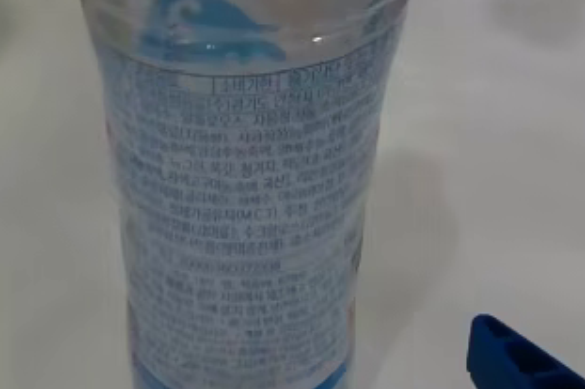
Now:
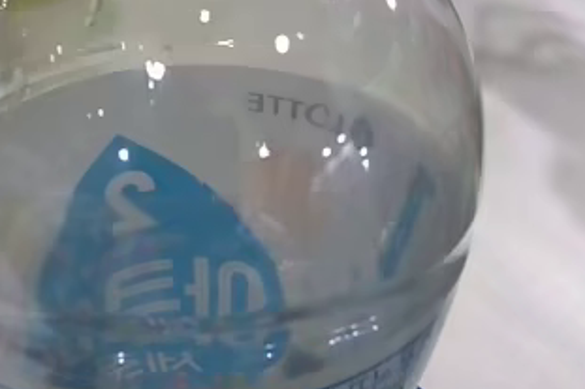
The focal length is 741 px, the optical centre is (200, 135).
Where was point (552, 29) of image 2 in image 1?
out of view
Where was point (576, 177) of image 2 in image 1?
[516, 6]
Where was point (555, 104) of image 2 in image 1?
out of view
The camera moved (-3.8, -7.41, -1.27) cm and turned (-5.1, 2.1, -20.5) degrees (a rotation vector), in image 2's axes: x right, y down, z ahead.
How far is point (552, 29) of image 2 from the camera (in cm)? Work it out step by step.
In image 1: out of view, so can't triangulate
Depth by eye ≈ 59.9 cm
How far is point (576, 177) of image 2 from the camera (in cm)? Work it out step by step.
In image 1: (516, 6)
Lens distortion: small
Without the rotation = (516, 6) rotated by (5.1, -2.1, 20.5) degrees = (525, 56)
Shift in y = 56 - 177 = -121 px
Pixels from centre = 56 - 135 = -79 px
Depth = (focal length * move down - pixels from centre * move ahead) / shift = (741 * (-7.41) - (-79) * (-1.27)) / (-121) = (-5490.81 - 100.33) / (-121) = -5591.14 / (-121) = 46.2 cm
